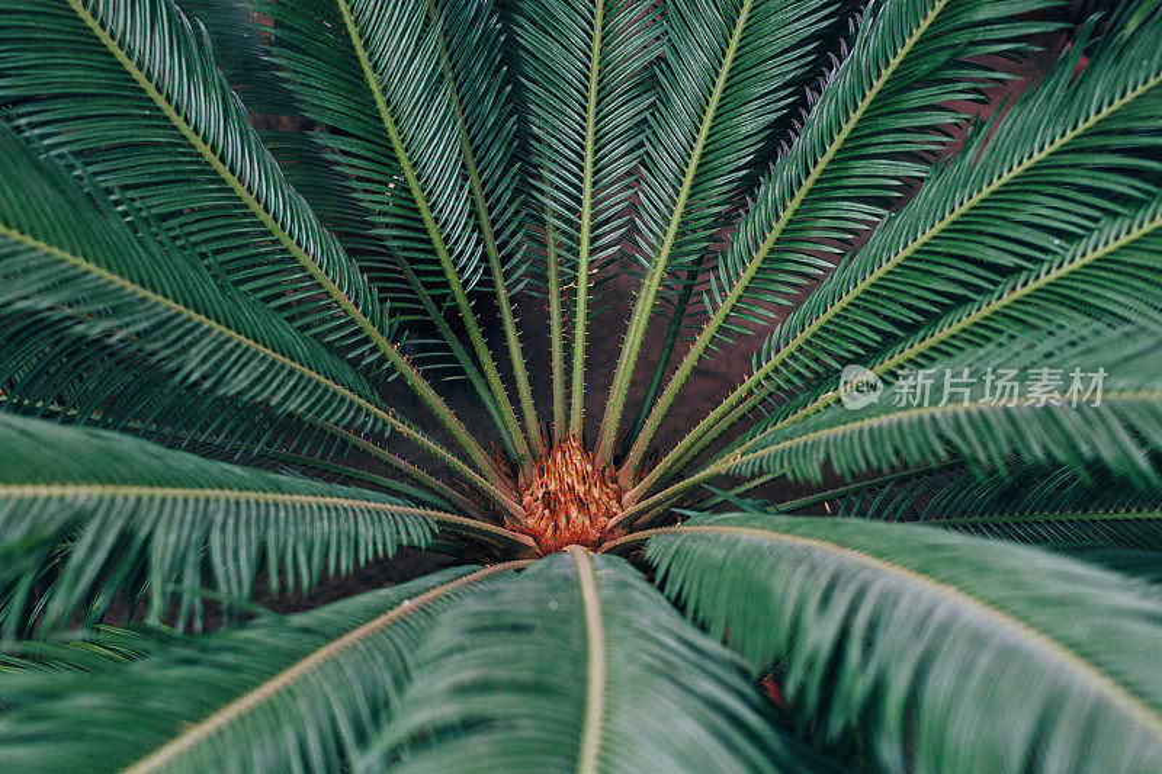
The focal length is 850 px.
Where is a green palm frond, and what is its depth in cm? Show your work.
Position in the image: (577, 681)
Opposite edges: (416, 681), (751, 694)
Size in the image = sqrt((751 - 416)**2 + (694 - 681)**2) = 335 px
Physical size ~ 19.9 cm
Distance = focal length * physical size / size in the image = 850 * 19.9 / 335 = 50.5 cm
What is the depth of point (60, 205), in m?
0.670
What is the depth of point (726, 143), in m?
0.973
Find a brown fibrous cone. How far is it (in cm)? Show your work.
Position in the image: (568, 498)
Opposite edges: (554, 551), (583, 447)
Size in the image = sqrt((583 - 554)**2 + (551 - 447)**2) = 108 px
Physical size ~ 12.7 cm
Distance = focal length * physical size / size in the image = 850 * 12.7 / 108 = 100.0 cm
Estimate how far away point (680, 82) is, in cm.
96.9
